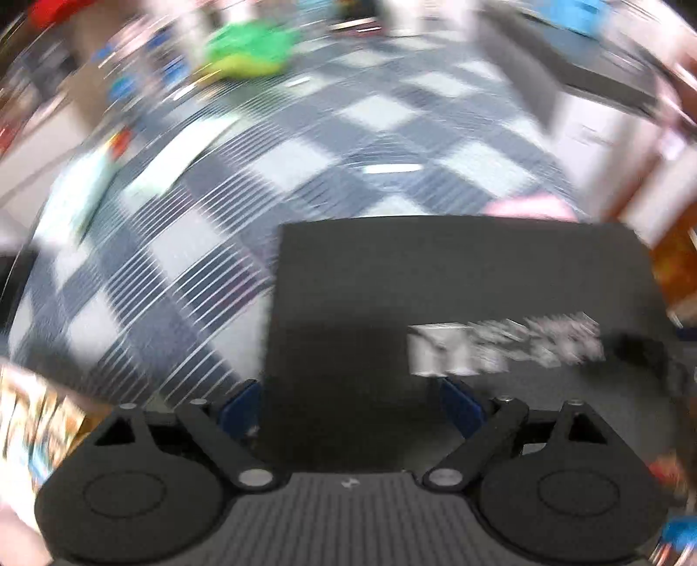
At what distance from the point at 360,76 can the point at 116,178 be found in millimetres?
402

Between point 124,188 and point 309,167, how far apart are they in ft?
0.923

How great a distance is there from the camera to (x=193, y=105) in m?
0.434

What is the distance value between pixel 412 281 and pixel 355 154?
19.8 centimetres

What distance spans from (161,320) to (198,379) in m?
0.072

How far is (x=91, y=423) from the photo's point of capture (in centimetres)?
15.7

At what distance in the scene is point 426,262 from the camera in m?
0.193

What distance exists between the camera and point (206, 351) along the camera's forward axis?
0.240 metres

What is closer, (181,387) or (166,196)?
(181,387)

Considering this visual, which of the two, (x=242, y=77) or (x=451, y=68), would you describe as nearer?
(x=451, y=68)

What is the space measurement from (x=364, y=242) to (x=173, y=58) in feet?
1.826

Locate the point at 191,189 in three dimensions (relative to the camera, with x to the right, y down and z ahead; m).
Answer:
(-0.182, -0.134, 0.327)

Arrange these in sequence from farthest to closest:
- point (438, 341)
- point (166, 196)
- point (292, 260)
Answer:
point (166, 196) > point (292, 260) > point (438, 341)

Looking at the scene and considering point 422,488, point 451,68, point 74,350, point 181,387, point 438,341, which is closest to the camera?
point 422,488

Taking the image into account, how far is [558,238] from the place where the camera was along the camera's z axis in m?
0.195

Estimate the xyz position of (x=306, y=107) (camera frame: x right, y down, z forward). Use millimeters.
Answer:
(-57, -264, 373)

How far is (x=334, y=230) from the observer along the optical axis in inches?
8.36

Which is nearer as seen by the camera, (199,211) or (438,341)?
(438,341)

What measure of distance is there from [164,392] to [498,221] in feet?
0.945

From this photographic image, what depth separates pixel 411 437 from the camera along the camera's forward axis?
0.143 m

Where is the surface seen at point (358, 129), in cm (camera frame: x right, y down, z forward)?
(1.0, -20.4, 33.7)

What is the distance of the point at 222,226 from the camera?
29.4 cm

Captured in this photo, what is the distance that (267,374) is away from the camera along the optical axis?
0.528 ft
